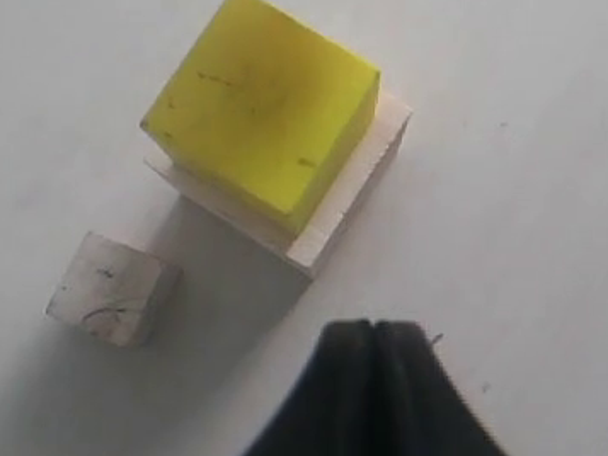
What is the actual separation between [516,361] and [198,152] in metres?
0.206

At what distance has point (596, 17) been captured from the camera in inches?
16.67

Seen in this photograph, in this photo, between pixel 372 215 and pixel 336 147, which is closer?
pixel 336 147

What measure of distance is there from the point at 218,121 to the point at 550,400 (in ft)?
0.733

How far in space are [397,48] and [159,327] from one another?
18.2 centimetres

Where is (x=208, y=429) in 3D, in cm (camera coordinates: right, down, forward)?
(-4.4, 9.3, 40.6)

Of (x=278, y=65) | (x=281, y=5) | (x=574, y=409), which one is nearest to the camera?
(x=278, y=65)

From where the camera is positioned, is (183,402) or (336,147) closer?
(336,147)

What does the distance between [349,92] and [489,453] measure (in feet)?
0.676

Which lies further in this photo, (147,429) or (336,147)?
(147,429)

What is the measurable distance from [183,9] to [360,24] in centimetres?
9.2

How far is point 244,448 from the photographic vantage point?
15.93 inches

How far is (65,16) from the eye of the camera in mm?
433

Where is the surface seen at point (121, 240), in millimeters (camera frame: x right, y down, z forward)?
(-88, 6, 418)

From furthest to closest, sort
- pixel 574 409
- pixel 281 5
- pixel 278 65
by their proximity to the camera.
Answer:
pixel 281 5
pixel 574 409
pixel 278 65

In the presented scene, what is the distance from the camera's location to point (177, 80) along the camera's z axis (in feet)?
0.927

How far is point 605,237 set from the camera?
1.343 ft

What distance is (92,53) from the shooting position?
16.95 inches

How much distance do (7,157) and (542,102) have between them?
26.8 centimetres

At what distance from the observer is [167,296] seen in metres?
0.408

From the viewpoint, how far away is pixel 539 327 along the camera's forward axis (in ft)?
1.330

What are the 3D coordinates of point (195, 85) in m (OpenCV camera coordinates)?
(-0.036, -0.048, 0.282)

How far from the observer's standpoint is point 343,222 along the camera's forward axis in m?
0.354
